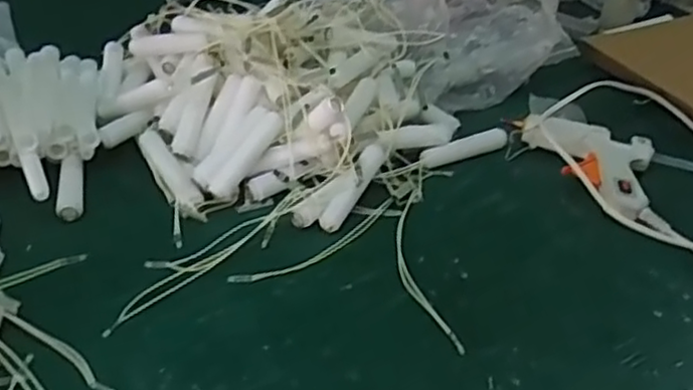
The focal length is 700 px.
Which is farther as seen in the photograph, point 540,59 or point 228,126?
point 540,59

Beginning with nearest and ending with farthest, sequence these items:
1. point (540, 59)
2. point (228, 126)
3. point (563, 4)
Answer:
point (228, 126) → point (540, 59) → point (563, 4)

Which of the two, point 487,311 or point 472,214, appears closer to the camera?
point 487,311

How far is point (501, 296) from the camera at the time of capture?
0.521 m

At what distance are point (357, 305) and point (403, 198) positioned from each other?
0.437 ft

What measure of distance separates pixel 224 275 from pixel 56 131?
215mm

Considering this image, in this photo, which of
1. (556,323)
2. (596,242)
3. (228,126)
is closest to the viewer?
(556,323)

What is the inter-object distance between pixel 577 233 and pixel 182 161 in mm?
343

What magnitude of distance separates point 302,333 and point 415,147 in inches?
8.71

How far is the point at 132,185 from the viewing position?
618 millimetres

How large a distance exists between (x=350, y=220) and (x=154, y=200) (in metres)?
0.168

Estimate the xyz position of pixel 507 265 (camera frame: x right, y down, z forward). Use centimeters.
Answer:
(12.7, 5.6, 54.9)

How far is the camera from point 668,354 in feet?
1.582

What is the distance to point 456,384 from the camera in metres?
0.457

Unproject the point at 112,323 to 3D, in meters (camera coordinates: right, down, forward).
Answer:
(-0.164, 0.090, 0.494)

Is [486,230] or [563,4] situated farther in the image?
[563,4]

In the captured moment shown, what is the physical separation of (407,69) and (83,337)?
1.332 ft

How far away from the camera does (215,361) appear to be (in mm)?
470

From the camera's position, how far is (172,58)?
69.2 centimetres

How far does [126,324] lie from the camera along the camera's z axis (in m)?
0.493

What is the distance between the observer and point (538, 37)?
74.8 cm

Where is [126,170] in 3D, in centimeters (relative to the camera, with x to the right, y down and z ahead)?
(-19.8, -2.2, 63.3)

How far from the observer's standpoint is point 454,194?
2.056 feet
